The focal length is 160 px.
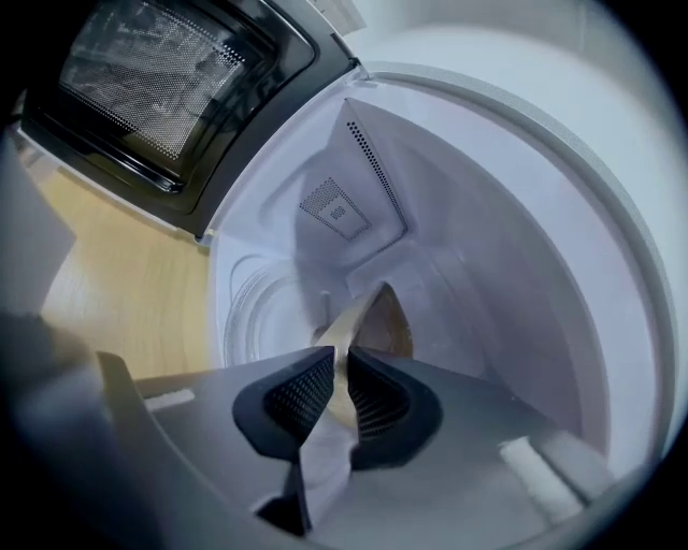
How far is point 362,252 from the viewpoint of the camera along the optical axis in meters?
0.340

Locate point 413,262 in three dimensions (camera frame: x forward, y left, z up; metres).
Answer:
(0.306, -0.137, 0.016)

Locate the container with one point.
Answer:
(389,321)

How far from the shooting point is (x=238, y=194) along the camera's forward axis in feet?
0.441

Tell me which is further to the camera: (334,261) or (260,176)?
(334,261)

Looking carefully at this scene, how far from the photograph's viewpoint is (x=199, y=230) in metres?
0.150

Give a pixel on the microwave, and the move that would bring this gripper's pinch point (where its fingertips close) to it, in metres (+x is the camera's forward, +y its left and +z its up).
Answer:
(356,204), offset (0.132, -0.026, 0.155)

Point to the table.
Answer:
[117,279]

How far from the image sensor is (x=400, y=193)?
0.201 meters

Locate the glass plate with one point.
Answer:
(252, 313)

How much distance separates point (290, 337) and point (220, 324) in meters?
0.074

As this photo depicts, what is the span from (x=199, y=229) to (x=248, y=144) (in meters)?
0.115

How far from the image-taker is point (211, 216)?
5.68 inches

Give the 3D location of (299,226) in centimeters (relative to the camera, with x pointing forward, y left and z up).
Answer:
(22.6, 6.5, 6.5)

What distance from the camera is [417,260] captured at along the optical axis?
0.301 meters

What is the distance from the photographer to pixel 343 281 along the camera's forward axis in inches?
13.27

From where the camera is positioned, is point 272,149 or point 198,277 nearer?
point 272,149

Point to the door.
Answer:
(161, 74)

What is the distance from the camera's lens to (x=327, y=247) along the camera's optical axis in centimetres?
29.6

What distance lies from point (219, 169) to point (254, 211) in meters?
0.054

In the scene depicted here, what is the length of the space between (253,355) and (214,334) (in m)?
0.038
